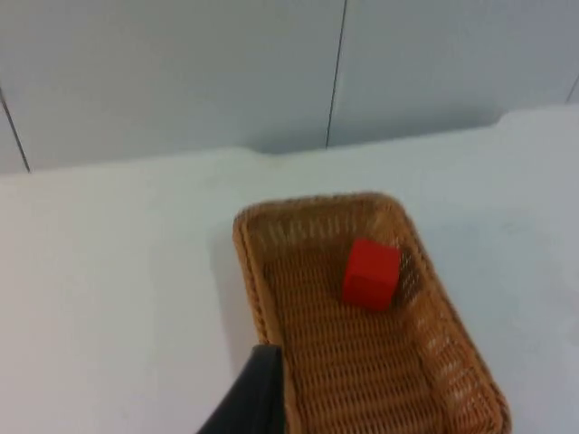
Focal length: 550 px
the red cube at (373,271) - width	0.050 m
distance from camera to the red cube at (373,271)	0.542 m
